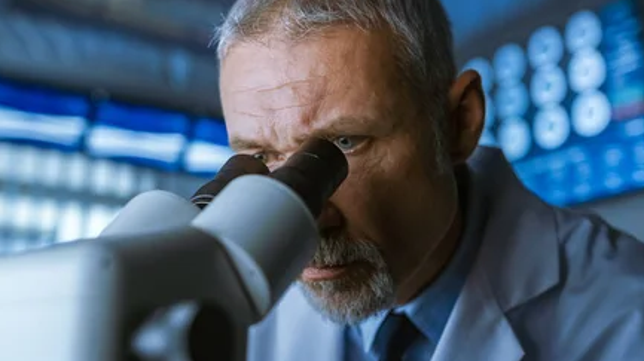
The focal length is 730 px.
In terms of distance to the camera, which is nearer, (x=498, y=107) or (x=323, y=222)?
(x=323, y=222)

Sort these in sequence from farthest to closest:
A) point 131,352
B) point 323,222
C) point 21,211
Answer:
point 21,211, point 323,222, point 131,352

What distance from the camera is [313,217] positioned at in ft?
1.81

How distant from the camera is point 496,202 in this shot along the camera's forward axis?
137cm

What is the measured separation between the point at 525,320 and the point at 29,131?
10.5 ft

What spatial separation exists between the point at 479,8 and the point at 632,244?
101 inches

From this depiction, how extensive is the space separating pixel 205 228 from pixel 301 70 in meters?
0.53

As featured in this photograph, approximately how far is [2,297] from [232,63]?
27.3 inches

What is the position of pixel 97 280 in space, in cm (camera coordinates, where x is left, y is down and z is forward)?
(12, 5, 40)

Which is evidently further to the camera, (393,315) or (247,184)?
(393,315)

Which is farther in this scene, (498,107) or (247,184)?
(498,107)

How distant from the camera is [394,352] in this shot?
1208 mm

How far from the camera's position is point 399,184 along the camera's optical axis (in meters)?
1.04

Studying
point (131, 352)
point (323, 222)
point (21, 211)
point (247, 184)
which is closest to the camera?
point (131, 352)

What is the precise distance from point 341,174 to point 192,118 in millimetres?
3705

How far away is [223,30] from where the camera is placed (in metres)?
1.15

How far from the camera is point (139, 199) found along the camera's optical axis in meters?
0.57

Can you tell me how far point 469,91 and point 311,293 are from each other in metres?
0.46

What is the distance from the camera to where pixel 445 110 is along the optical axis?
47.2 inches

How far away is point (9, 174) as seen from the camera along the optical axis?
12.3 ft

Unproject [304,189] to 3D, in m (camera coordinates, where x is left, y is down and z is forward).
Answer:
(0.01, 0.01, 0.57)

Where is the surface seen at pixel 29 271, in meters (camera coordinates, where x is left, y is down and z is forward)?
(0.17, 0.05, 0.41)

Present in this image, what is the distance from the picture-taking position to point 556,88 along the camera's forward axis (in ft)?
11.4
